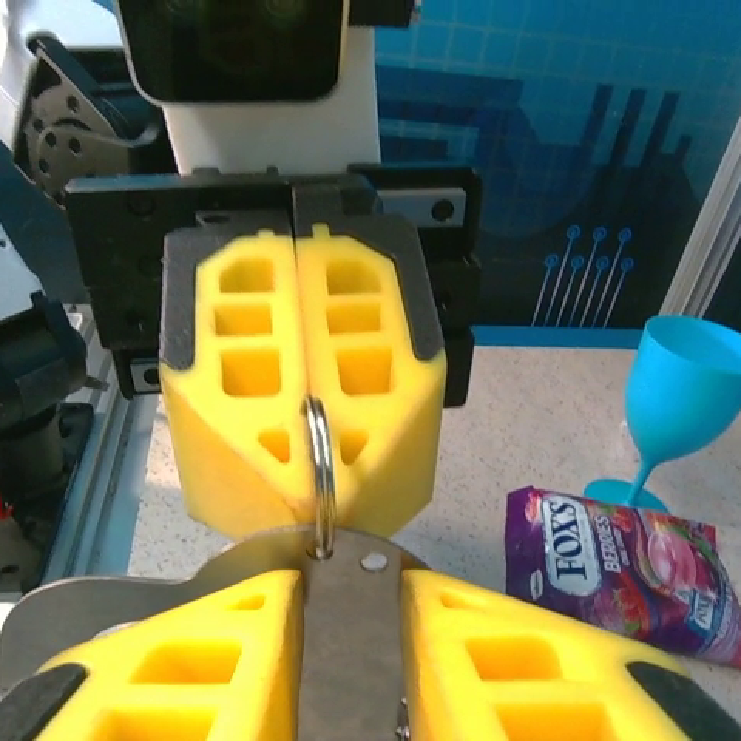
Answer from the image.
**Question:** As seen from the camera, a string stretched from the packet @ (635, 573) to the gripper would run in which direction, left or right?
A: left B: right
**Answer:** A

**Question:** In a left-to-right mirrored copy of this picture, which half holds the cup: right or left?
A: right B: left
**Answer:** B

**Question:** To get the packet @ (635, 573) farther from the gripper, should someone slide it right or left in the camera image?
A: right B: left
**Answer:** A

